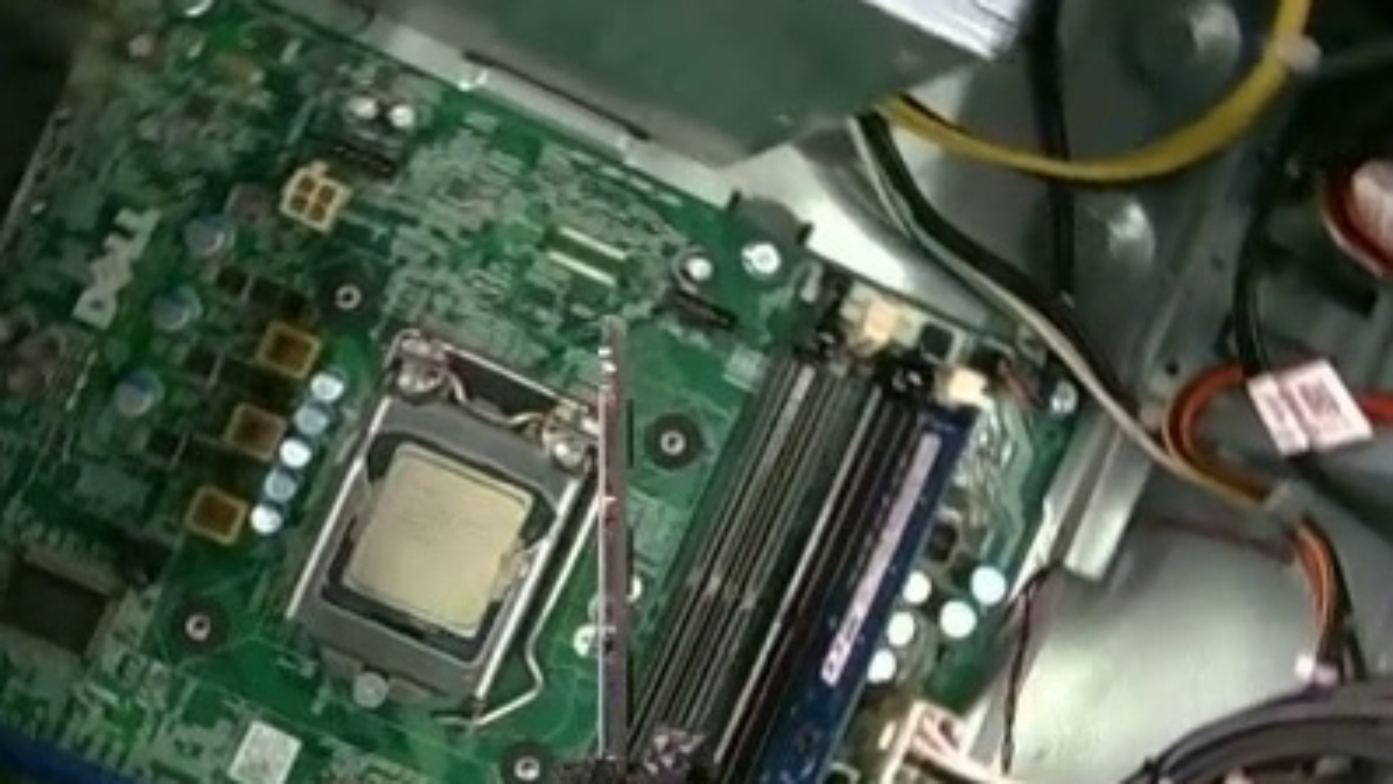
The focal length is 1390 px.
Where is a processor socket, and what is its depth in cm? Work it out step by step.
Position in the image: (460, 502)
Edges: (390, 676), (513, 375)
Apparent size = √((513 - 390)² + (676 - 375)²) = 325 px
Physical size ≈ 6.7 cm
Distance = focal length × physical size / apparent size = 1390 × 6.7 / 325 = 28.7 cm
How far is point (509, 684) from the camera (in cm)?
29.4
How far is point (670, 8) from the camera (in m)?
0.195
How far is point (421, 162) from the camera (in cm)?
29.4
